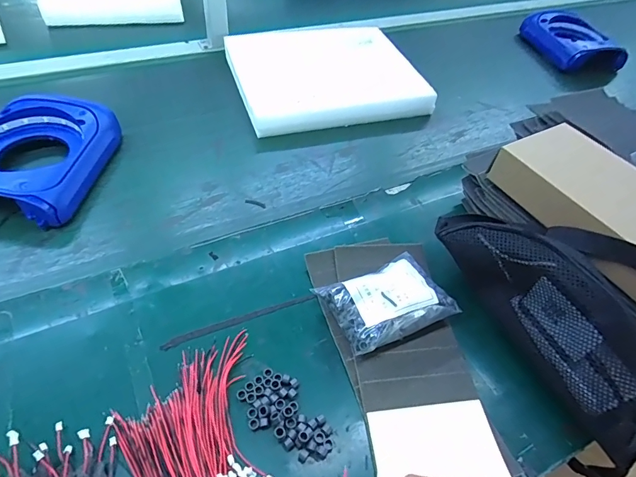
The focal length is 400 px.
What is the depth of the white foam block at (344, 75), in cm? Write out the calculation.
Edge pixels: (237, 90), (413, 65)
Real size ≈ 36.3 cm
Size in pixels = √((413 - 237)² + (90 - 65)²) = 178 px
Distance from the camera = focal length · real size / size in pixels = 400 · 36.3 / 178 = 81.6 cm
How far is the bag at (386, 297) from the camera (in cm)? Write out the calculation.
Edge pixels: (312, 290), (460, 312)
Real size ≈ 17.5 cm
Size in pixels = √((460 - 312)² + (312 - 290)²) = 150 px
Distance from the camera = focal length · real size / size in pixels = 400 · 17.5 / 150 = 46.7 cm
